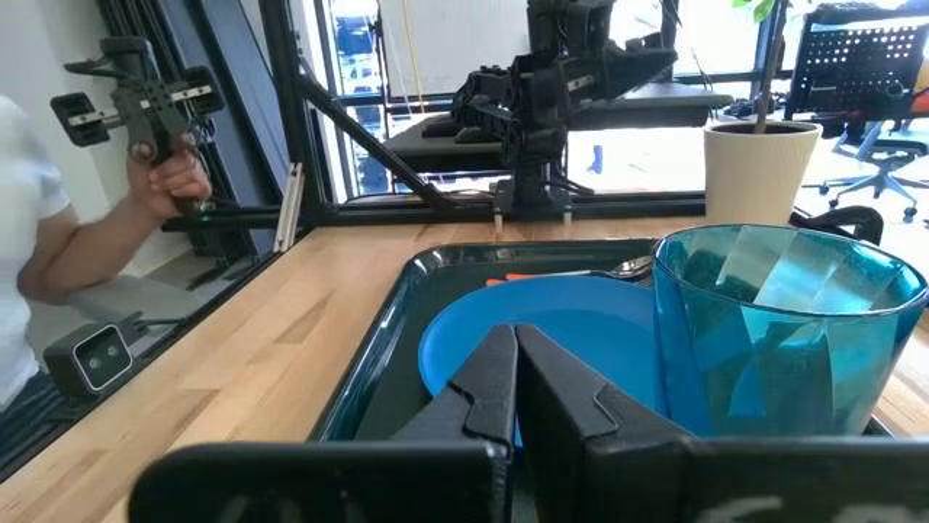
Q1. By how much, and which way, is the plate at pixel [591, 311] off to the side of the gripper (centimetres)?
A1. 9.9 cm right

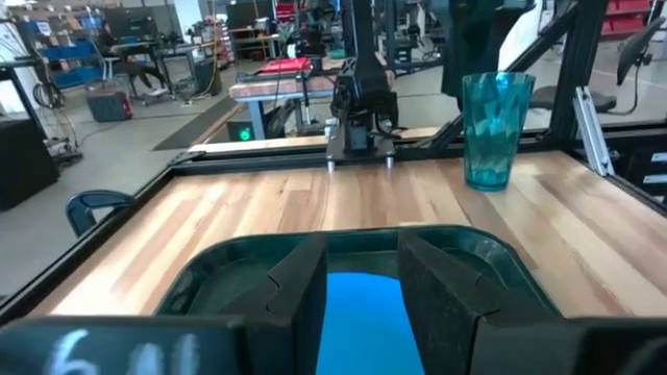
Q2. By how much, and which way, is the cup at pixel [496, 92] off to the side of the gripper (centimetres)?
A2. 20.0 cm right

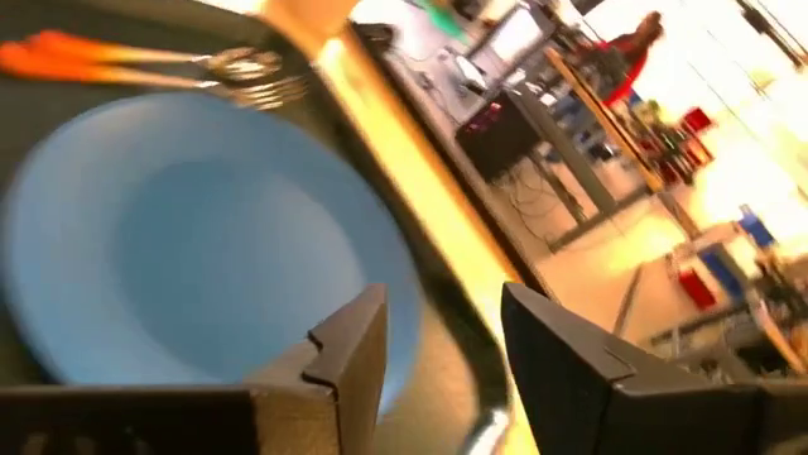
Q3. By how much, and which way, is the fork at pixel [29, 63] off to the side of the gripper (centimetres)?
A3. 22.4 cm left

